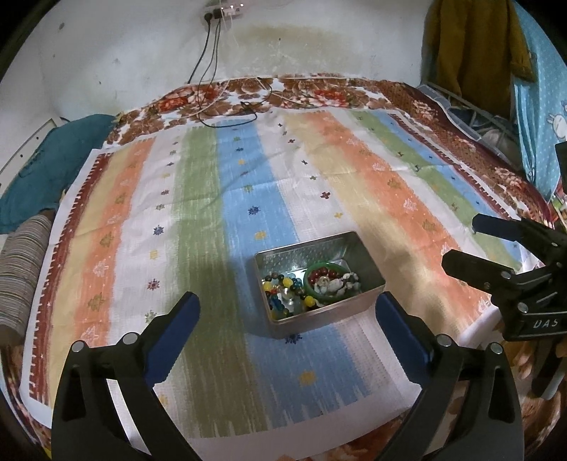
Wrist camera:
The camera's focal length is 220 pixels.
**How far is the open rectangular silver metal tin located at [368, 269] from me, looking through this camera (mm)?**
266 mm

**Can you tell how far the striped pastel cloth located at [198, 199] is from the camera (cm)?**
41.5 cm

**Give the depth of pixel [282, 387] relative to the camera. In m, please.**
0.208 m

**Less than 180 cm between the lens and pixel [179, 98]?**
yes

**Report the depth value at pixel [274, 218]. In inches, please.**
15.2 in

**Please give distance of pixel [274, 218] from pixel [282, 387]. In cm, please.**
27.2 cm

